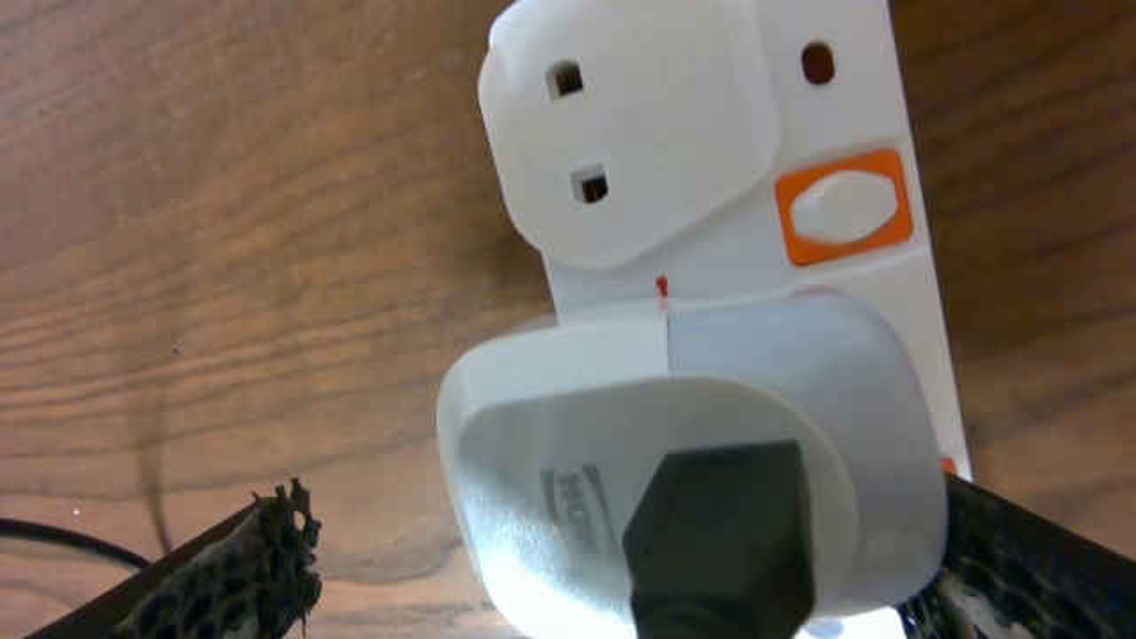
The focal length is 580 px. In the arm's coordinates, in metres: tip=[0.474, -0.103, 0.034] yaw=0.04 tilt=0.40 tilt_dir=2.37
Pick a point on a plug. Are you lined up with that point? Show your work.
Plug: at (629, 105)
Spot straight below the gripper: (561, 528)
Gap right in the image ≈ 0.007 m
Gap up in the image ≈ 0.070 m
Image right, in the arm's axes = (cos(yaw), sin(yaw)) = (cos(0.04), sin(0.04)) = (0.999, 0.040)
Image up, in the arm's axes = (-sin(yaw), cos(yaw)) = (-0.040, 0.999)
Move = gap right * image right + gap up * image up = 0.007 * (0.999, 0.040) + 0.070 * (-0.040, 0.999) = (0.004, 0.070) m
New position = tip + move = (0.474, -0.103) + (0.004, 0.070) = (0.478, -0.033) m
Distance to move = sqrt(0.004^2 + 0.070^2) = 0.070 m
Lined up (within 0.02 m)? 0.070 >= 0.02, so no
